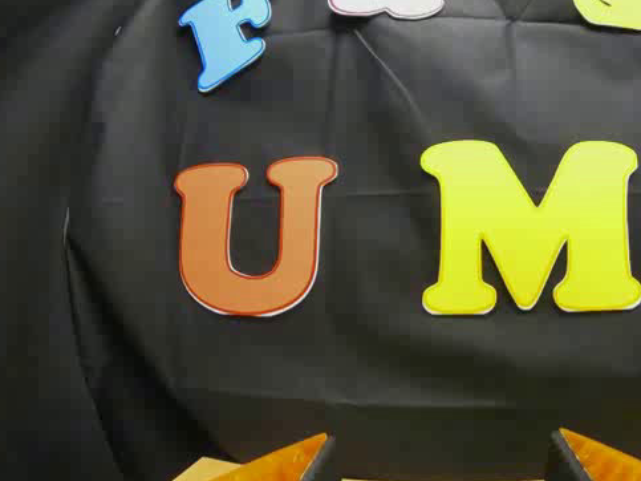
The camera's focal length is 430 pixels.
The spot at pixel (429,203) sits 62 centimetres from the camera.
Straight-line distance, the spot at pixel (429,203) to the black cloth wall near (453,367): 28 centimetres.
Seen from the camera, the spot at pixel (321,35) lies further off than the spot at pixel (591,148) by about 18 centimetres.
